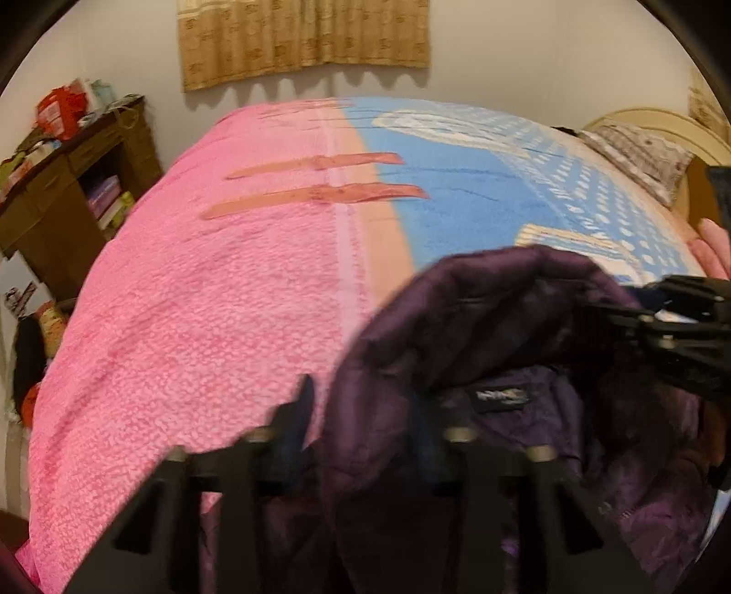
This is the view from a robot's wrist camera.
Query: How far away does point (336, 444) sit from the point where this was shot?
(a) 15.1 centimetres (b) 28.9 centimetres (c) 7.9 centimetres
Result: c
Query: So how far away from us is point (263, 441) in this picture?
(a) 7.4 centimetres (b) 1.6 centimetres (c) 16.0 centimetres (d) 3.5 centimetres
Result: a
Query: Point (546, 468) — depth?
(a) 3.8 centimetres (b) 5.6 centimetres
Result: b
Query: Next: point (572, 166) or point (500, 424), which is closer to the camera?
(a) point (572, 166) (b) point (500, 424)
Result: b
Query: From where the camera sits, does point (281, 476) lie nearer than point (516, 393)?
(a) No (b) Yes
Result: b
